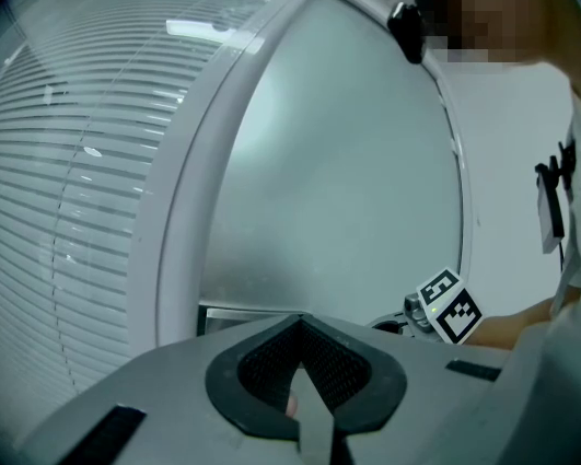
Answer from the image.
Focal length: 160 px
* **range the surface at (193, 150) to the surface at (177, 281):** 13.2 centimeters
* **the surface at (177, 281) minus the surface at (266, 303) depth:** -8.4 centimeters
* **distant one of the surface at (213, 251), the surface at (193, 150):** The surface at (213, 251)
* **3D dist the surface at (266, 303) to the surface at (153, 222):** 17.4 centimeters
